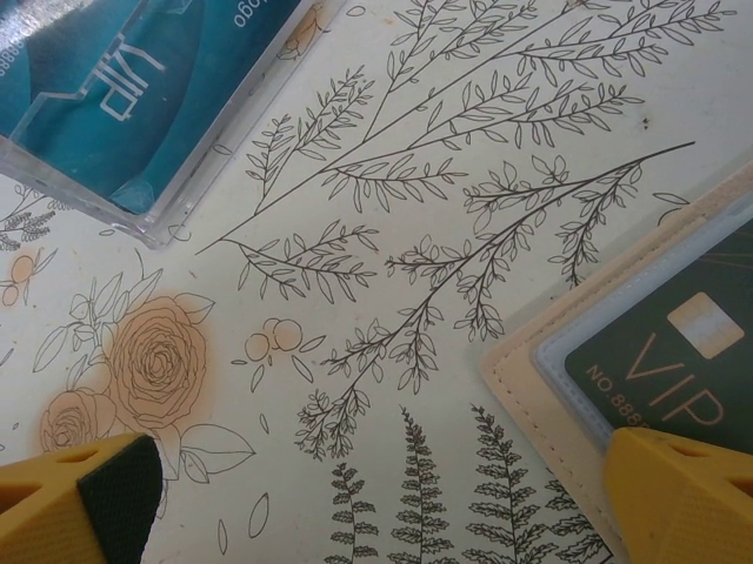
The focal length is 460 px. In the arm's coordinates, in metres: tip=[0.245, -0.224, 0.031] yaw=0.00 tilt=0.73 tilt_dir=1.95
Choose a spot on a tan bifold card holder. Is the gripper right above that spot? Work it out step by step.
Tan bifold card holder: pixel (513, 376)
Where the gripper would land: (412, 440)
Error right in the picture ≈ 0.026 m
Error up in the picture ≈ 0.015 m
Picture right, in the arm's axes = (cos(yaw), sin(yaw)) = (cos(0.00), sin(0.00)) = (1.000, 0.000)
Picture up, in the arm's axes = (-sin(yaw), cos(yaw)) = (0.000, 1.000)
Move = error right × picture right + error up × picture up = 0.026 × (1.000, 0.000) + 0.015 × (0.000, 1.000) = (0.026, 0.015) m
Target = tip + move = (0.245, -0.224) + (0.026, 0.015) = (0.271, -0.209) m
Distance to move = √(0.026² + 0.015²) = 0.030 m
Lined up (within 0.02 m)? 0.030 ≥ 0.02, so no
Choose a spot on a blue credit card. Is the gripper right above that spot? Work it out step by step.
Blue credit card: pixel (115, 118)
Where the gripper would land: (412, 440)
Error right in the picture ≈ -0.077 m
Error up in the picture ≈ 0.090 m
Picture right, in the arm's axes = (cos(yaw), sin(yaw)) = (cos(0.00), sin(0.00)) = (1.000, 0.000)
Picture up, in the arm's axes = (-sin(yaw), cos(yaw)) = (0.000, 1.000)
Move = error right × picture right + error up × picture up = -0.077 × (1.000, 0.000) + 0.090 × (0.000, 1.000) = (-0.077, 0.090) m
Target = tip + move = (0.245, -0.224) + (-0.077, 0.090) = (0.168, -0.134) m
Distance to move = √((-0.077)² + 0.090²) = 0.118 m
Lined up (within 0.02 m)? 0.118 ≥ 0.02, so no
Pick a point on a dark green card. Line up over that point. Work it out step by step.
Dark green card: pixel (667, 367)
Where the gripper would land: (412, 440)
Error right in the picture ≈ 0.056 m
Error up in the picture ≈ 0.016 m
Picture right, in the arm's axes = (cos(yaw), sin(yaw)) = (cos(0.00), sin(0.00)) = (1.000, 0.000)
Picture up, in the arm's axes = (-sin(yaw), cos(yaw)) = (0.000, 1.000)
Move = error right × picture right + error up × picture up = 0.056 × (1.000, 0.000) + 0.016 × (0.000, 1.000) = (0.056, 0.016) m
Target = tip + move = (0.245, -0.224) + (0.056, 0.016) = (0.301, -0.208) m
Distance to move = √(0.056² + 0.016²) = 0.058 m
Lined up already (within 0.02 m)? 0.058 ≥ 0.02, so no
